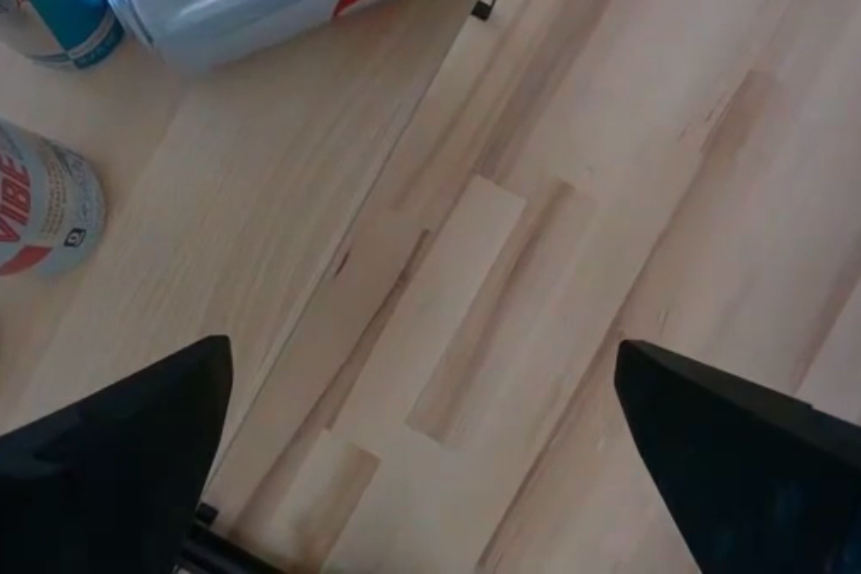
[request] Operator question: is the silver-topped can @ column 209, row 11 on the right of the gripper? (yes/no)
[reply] No
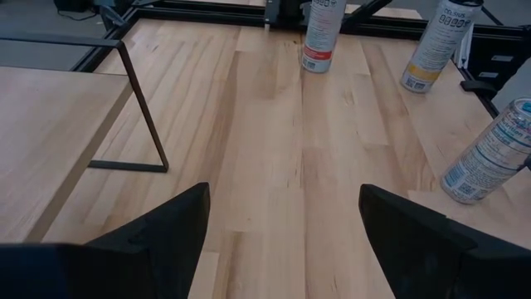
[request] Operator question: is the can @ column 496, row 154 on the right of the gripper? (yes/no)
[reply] Yes
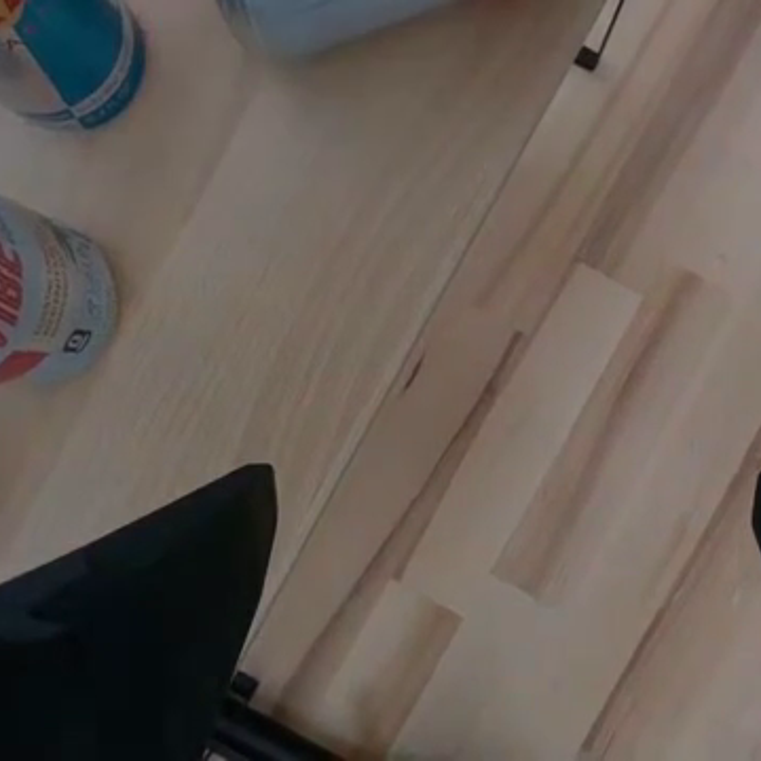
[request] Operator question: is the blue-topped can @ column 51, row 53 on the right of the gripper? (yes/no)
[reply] No
